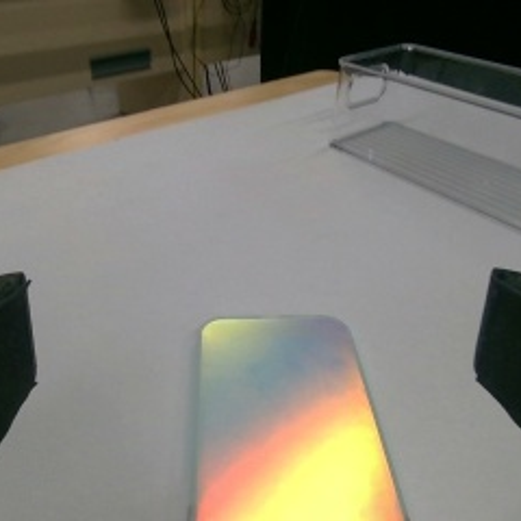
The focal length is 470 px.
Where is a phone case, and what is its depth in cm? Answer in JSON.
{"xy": [294, 424], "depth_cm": 19.6}
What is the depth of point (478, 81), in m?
0.377
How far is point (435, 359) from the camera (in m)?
0.225
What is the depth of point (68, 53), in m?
1.371
